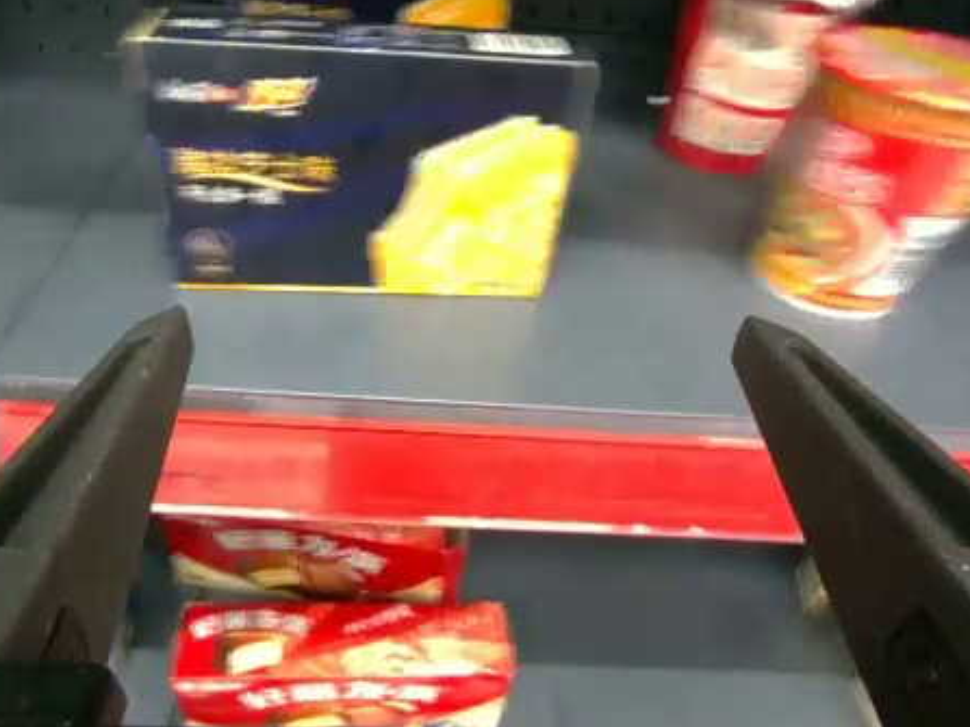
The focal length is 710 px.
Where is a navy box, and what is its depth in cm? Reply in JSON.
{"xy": [369, 142], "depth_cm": 25.9}
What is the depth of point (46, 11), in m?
0.429
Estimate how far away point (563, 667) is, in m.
0.626
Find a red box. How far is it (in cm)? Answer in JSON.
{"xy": [302, 667], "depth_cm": 48.8}
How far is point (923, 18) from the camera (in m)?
0.442
